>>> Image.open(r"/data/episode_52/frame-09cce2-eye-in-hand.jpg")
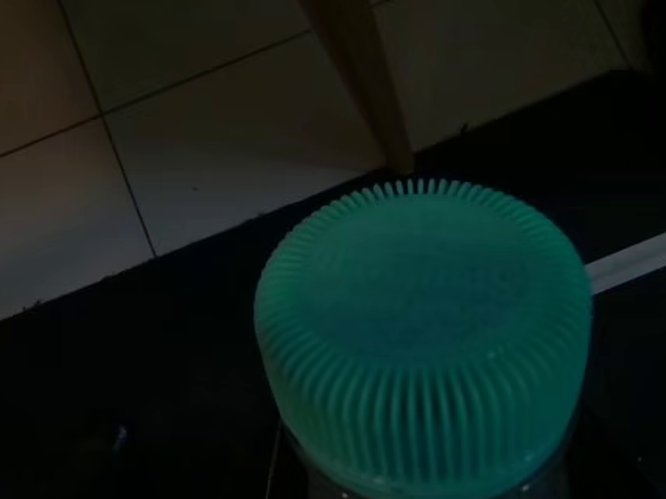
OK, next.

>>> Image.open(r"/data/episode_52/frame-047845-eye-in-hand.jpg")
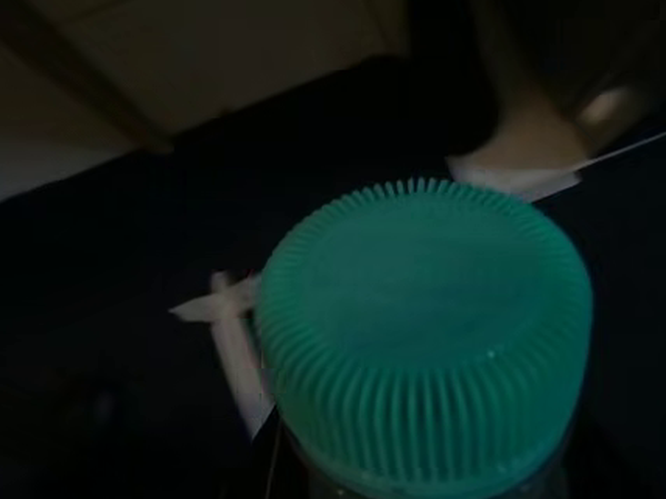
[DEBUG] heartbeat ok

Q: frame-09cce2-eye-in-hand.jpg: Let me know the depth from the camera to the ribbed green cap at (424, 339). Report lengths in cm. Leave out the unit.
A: 6.2
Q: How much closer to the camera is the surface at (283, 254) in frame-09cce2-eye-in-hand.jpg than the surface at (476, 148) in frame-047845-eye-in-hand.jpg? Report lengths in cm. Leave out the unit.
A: 54.3
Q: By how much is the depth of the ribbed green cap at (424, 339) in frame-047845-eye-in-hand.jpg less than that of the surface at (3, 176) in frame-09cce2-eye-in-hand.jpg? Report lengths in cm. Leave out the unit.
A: 61.2
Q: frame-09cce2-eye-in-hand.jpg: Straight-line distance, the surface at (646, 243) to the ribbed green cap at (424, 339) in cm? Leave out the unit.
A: 62.1
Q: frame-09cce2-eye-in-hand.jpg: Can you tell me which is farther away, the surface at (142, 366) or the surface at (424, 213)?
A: surface at (142, 366)
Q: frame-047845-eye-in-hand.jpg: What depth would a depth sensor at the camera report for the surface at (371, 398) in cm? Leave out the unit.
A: 6.1
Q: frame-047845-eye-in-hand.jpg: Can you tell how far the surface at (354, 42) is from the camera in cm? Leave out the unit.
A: 65.1
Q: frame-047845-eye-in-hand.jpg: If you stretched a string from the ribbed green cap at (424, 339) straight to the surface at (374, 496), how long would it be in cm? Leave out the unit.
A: 1.8
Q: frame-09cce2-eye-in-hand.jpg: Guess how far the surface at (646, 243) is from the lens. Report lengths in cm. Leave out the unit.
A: 60.4
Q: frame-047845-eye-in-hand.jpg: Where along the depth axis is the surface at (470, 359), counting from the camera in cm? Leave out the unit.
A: 6.2
